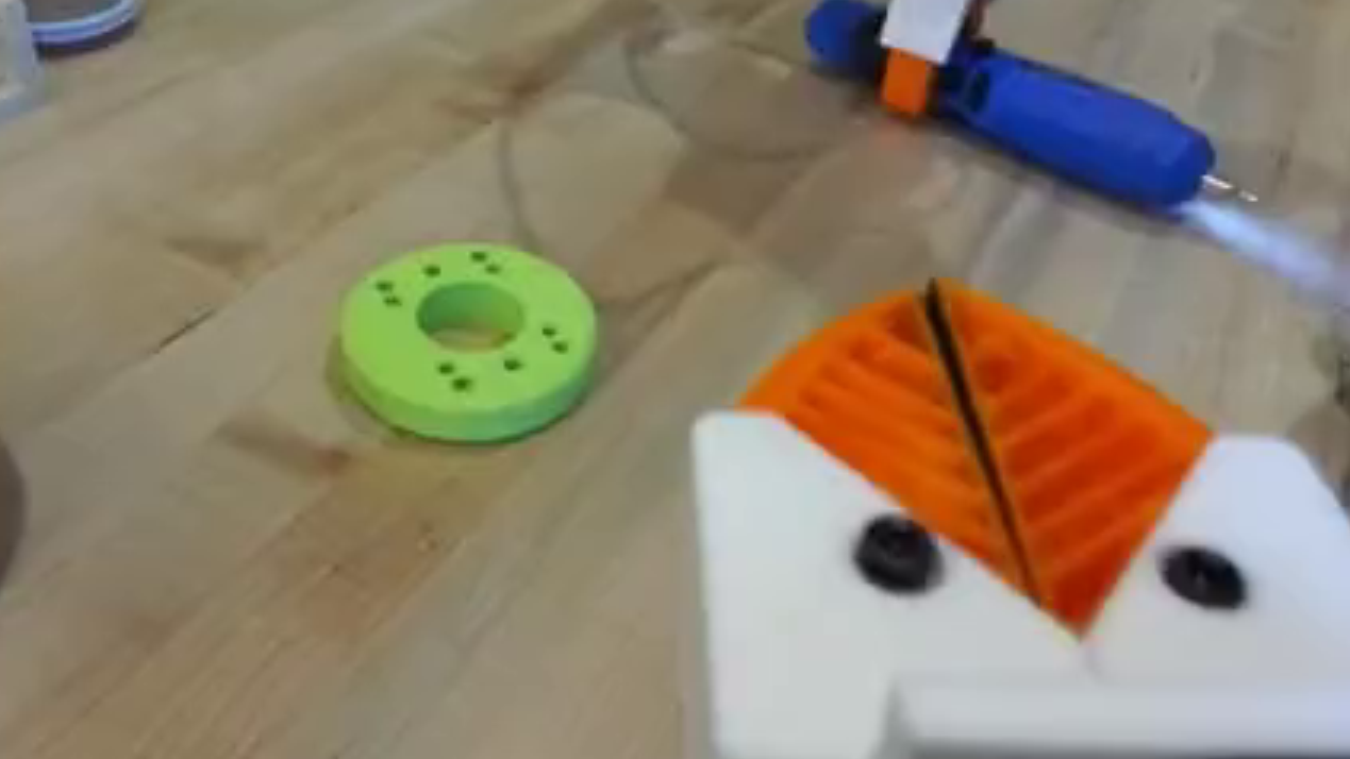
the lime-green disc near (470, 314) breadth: 8.6 cm
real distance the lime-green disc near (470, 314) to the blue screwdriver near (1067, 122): 29.5 cm
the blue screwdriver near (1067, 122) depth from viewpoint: 53.6 cm
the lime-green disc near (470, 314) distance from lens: 42.4 cm
